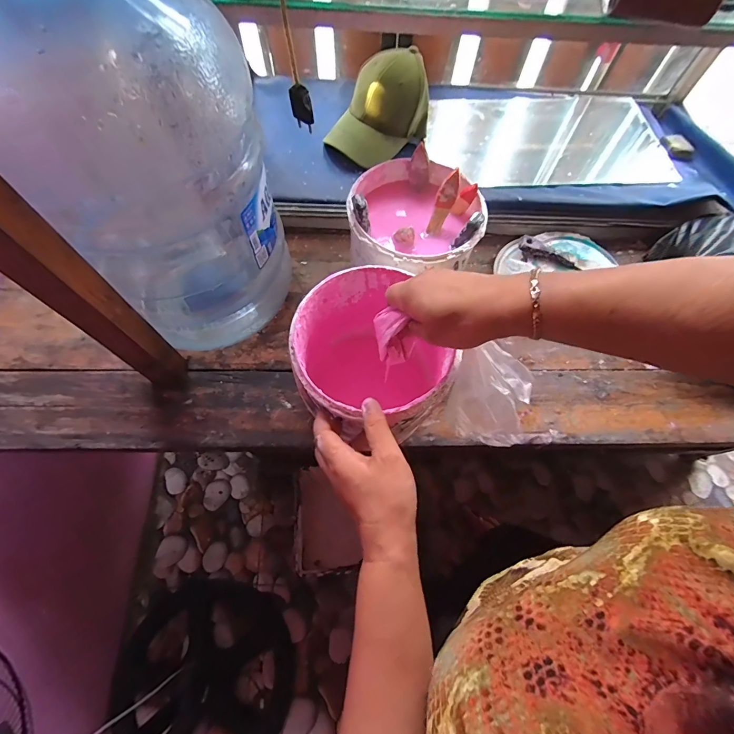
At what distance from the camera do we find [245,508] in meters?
1.07

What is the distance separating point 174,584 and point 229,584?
0.14m

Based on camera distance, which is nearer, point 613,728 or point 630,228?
point 613,728

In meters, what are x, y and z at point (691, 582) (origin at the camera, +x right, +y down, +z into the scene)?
(0.183, 0.121, 0.206)

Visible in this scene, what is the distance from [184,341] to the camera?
54.9 centimetres

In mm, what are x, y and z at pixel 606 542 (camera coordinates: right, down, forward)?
(169, 124, 257)

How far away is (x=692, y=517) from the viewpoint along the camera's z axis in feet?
0.76

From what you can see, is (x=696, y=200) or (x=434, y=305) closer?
(x=434, y=305)

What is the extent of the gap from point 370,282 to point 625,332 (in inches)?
10.48

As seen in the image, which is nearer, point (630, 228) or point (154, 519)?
point (630, 228)

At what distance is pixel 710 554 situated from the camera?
207mm

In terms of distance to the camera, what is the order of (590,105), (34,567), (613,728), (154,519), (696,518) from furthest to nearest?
(154,519) → (590,105) → (34,567) → (696,518) → (613,728)

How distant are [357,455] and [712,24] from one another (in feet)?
2.02

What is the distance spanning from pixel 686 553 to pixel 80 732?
1.09 m

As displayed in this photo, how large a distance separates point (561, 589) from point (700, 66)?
1.02 meters

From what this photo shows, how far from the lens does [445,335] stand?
0.30 meters

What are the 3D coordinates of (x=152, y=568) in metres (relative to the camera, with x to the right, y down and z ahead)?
(-0.578, 0.544, 0.986)

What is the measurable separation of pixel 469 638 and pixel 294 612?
94.5 cm

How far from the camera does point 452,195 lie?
1.507 feet

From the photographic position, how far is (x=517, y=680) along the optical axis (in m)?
0.20

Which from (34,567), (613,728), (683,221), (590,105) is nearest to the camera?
(613,728)

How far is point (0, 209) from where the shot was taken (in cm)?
26.3

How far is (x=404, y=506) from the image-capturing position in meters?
0.28
